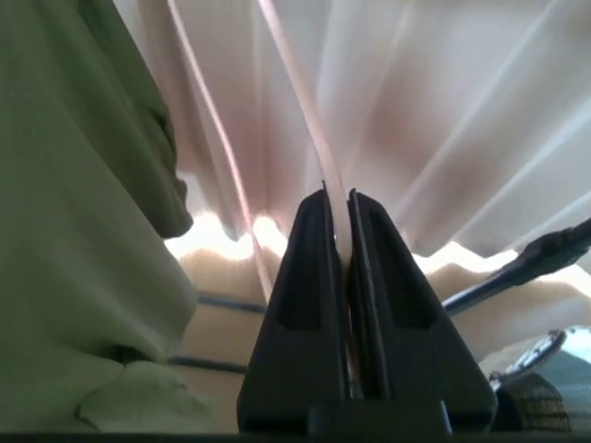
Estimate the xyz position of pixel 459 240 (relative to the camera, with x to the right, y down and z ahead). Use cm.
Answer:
(45.0, 5.2, 107.2)

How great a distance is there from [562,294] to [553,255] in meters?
1.013

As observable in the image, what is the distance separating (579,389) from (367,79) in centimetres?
77.7

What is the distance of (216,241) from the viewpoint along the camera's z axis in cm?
106.4

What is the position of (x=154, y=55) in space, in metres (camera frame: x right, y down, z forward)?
(-0.199, -0.234, 0.568)

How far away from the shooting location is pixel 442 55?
552mm

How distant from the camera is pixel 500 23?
501mm

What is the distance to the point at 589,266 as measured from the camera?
3.564 ft

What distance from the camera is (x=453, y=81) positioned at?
59.9cm

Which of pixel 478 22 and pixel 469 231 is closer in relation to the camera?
pixel 478 22

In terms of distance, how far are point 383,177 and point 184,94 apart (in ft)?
1.490

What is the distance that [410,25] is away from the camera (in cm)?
50.3

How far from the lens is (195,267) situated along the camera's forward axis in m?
1.027

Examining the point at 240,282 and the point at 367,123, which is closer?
the point at 367,123

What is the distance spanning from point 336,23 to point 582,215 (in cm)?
75.0

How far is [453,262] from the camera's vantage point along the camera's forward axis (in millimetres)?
1119

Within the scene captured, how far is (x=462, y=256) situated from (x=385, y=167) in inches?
17.38

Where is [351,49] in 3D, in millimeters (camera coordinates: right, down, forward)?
(77, -236, 543)

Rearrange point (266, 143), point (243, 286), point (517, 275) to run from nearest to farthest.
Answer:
point (517, 275), point (266, 143), point (243, 286)

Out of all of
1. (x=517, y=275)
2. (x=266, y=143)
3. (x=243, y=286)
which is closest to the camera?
(x=517, y=275)

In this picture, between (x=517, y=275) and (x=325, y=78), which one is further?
(x=325, y=78)

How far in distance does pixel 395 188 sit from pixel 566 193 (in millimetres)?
384

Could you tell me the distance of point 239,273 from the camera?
3.383ft
